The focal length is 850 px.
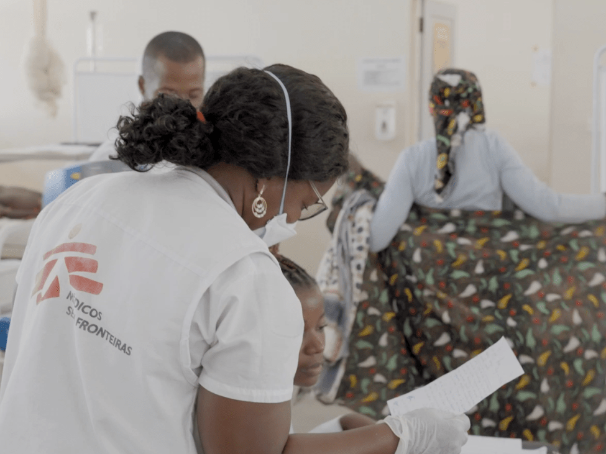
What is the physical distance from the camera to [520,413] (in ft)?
9.64

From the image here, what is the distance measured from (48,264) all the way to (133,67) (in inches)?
214

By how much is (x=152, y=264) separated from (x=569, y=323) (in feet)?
6.95

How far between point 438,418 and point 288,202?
0.42m

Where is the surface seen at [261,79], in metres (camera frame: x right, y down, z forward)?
(-0.06, -0.21, 1.21)

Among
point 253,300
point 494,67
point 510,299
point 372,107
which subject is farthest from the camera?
point 494,67

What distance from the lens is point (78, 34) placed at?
21.3ft

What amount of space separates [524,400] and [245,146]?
2.06 m

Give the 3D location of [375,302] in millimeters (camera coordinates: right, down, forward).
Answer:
(279, 291, 3275)

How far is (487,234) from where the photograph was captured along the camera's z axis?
3146 mm

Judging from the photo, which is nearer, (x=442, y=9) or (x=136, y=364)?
(x=136, y=364)

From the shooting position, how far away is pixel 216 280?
107cm

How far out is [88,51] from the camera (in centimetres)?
644

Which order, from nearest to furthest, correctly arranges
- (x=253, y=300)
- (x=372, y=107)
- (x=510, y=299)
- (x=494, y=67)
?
(x=253, y=300)
(x=510, y=299)
(x=372, y=107)
(x=494, y=67)

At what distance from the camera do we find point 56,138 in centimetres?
671

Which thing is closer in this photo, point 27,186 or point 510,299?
point 510,299

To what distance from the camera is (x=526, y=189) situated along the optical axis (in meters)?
3.15

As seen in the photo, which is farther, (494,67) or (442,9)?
(494,67)

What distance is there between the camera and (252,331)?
105 cm

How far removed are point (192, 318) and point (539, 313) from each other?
210cm

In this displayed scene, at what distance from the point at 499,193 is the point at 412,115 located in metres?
2.84

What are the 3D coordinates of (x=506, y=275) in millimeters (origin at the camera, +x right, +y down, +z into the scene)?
(722, 173, 3051)

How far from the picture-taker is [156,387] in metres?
1.09
